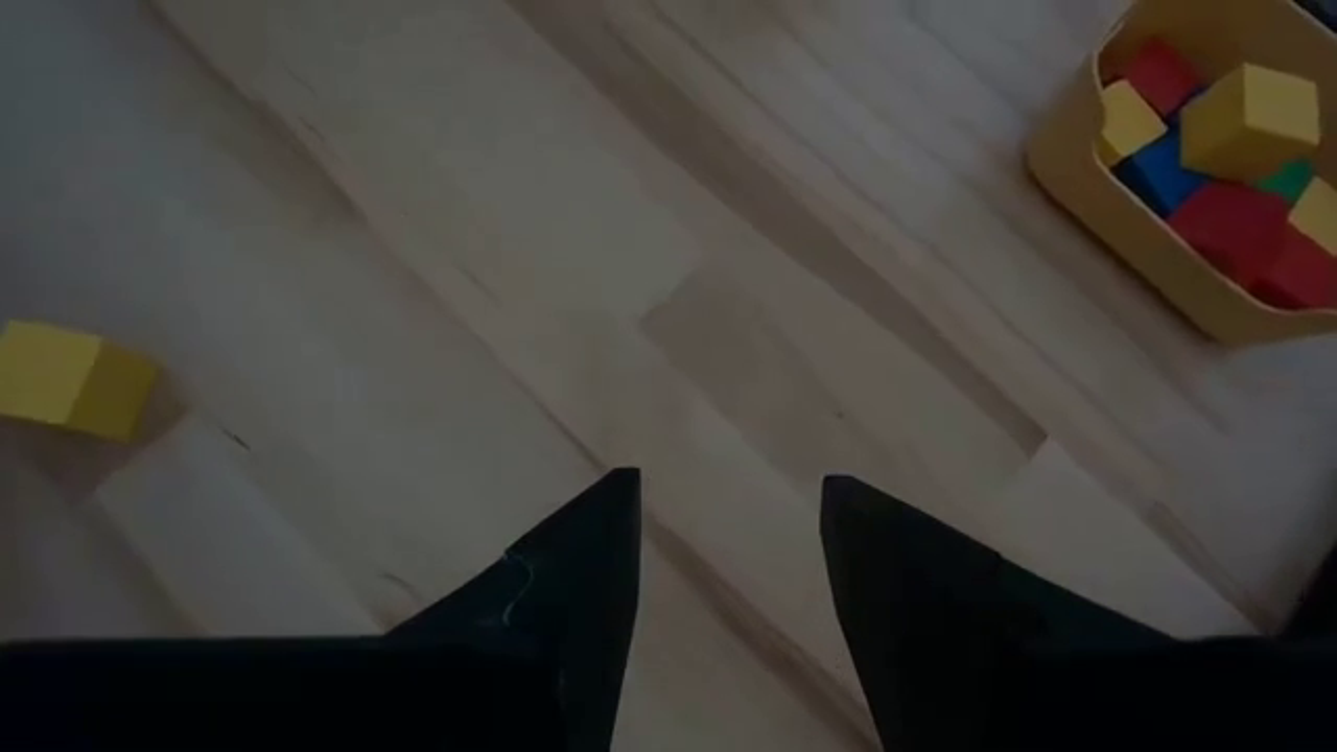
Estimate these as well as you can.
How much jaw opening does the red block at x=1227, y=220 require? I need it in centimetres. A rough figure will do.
I'd put it at 4 cm.
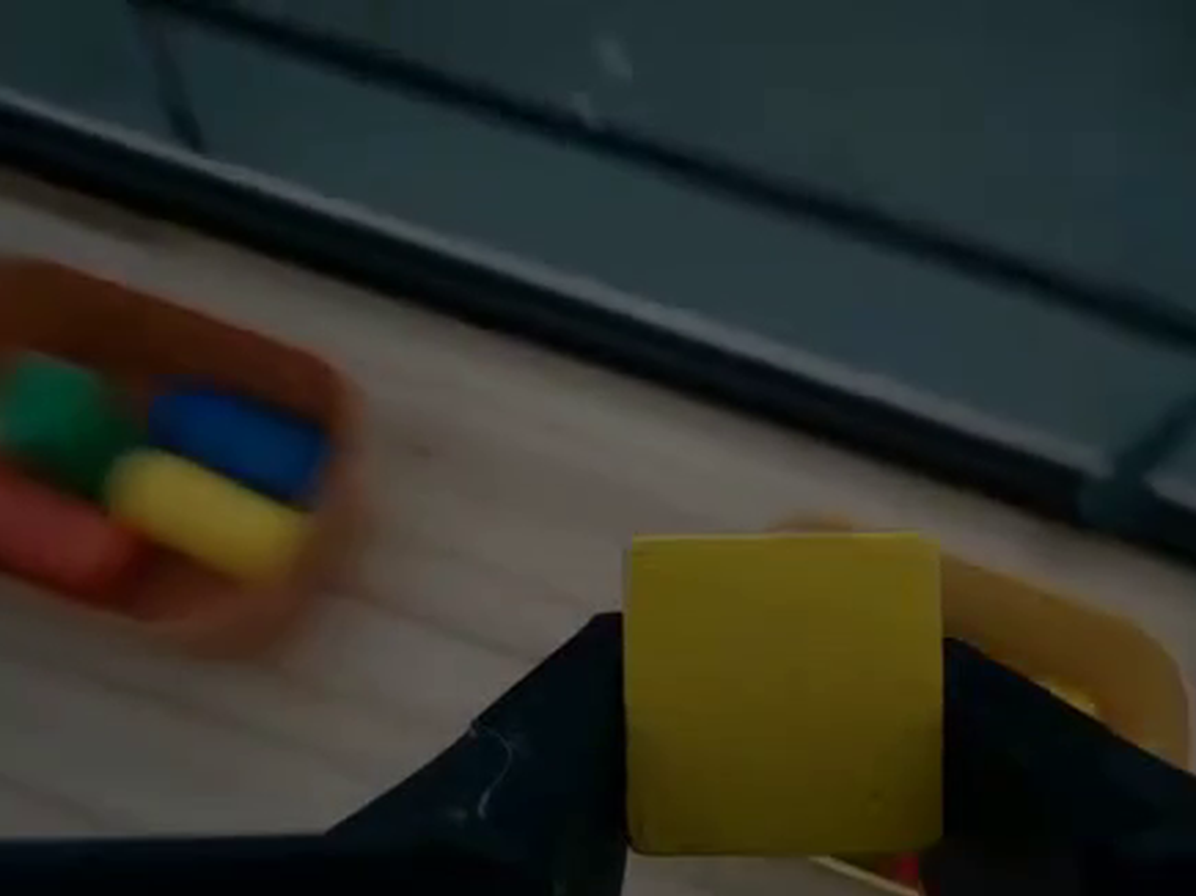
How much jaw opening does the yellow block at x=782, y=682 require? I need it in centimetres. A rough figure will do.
I'd put it at 3 cm.
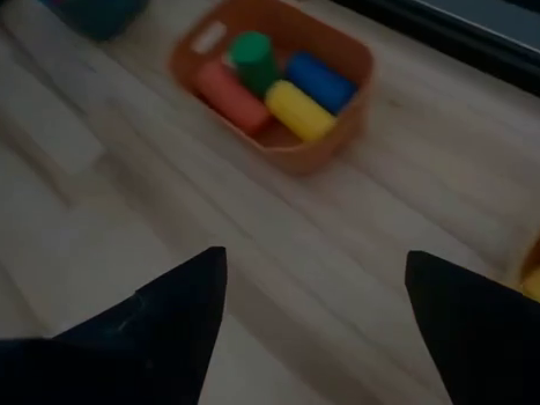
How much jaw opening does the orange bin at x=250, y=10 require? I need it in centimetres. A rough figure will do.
I'd put it at 11 cm.
